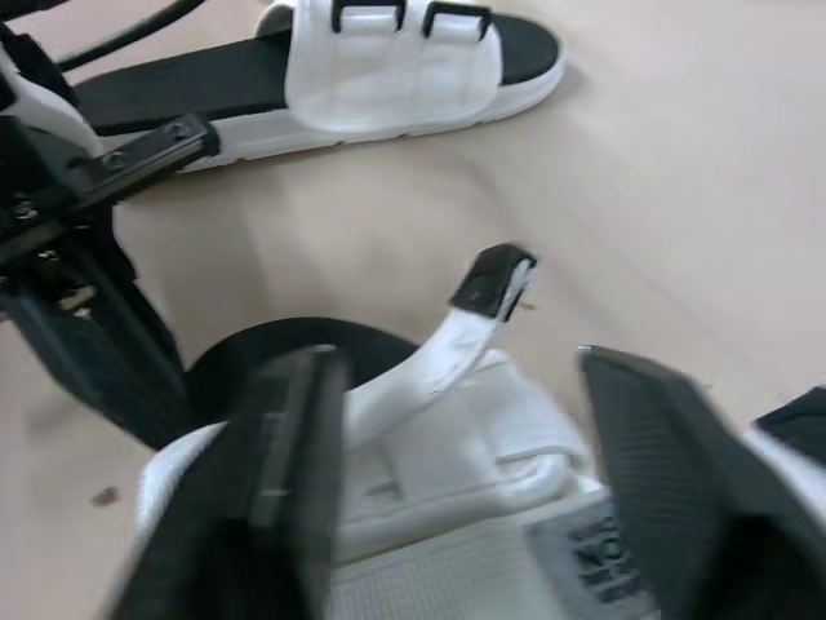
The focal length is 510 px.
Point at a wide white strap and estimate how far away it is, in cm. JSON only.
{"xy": [400, 65], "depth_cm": 22.4}
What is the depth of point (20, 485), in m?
0.151
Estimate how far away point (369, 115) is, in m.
0.241
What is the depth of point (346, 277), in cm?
19.7
